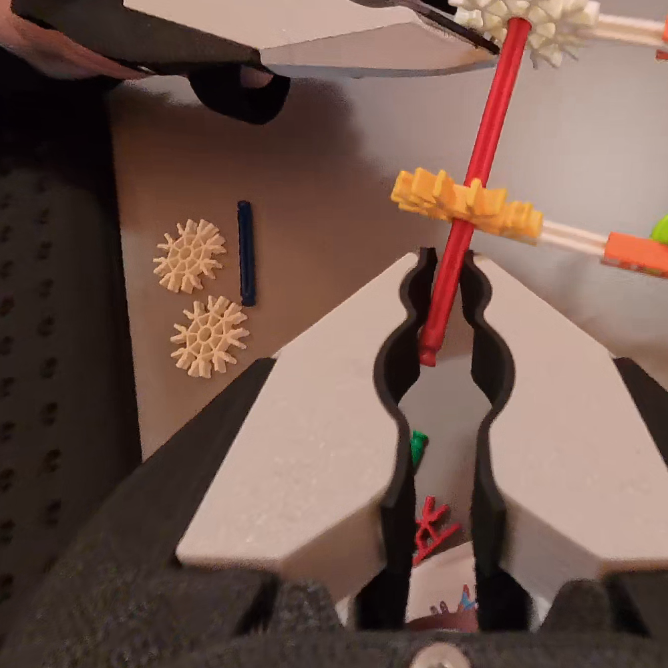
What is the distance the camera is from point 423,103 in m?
0.252

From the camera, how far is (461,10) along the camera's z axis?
0.131 m

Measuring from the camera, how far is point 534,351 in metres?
0.091

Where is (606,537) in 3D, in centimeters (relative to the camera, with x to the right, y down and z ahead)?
(3.4, 2.5, 6.2)

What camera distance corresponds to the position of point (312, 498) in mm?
74

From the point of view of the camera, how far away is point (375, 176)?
25.3cm

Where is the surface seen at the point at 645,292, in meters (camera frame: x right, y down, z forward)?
(0.119, -0.016, 0.183)

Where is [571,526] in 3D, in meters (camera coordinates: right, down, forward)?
(0.030, 0.024, 0.063)

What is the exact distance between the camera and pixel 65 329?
0.283 meters

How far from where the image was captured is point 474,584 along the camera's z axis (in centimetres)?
16.9

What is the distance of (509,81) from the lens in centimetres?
12.6

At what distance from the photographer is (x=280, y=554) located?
0.068m

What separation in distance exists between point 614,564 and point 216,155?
0.945 ft
